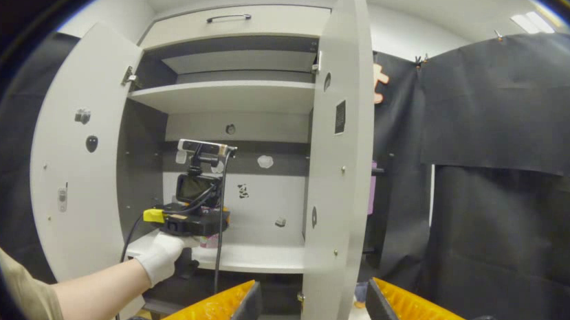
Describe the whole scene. A tall cabinet with white doors stands open, showing mostly empty shelves and a grey interior with small stickers or marks. A hand in a white glove reaches in from the left holding a dark device with cables and a yellow part. Black sheets hang on the right, and two orange gripper fingers show at the bottom edge.
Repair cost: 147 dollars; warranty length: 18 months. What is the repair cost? The repair cost is 147 dollars.
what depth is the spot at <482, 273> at ~47.3 cm
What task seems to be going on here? Handling a device at an open cabinet
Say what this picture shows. A gloved hand holds a dark device with cables in front of an open white and grey cabinet.
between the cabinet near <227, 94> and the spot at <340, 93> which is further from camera the cabinet near <227, 94>
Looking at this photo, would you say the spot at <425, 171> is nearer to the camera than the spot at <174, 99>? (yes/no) no
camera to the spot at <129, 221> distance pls ~47.5 cm
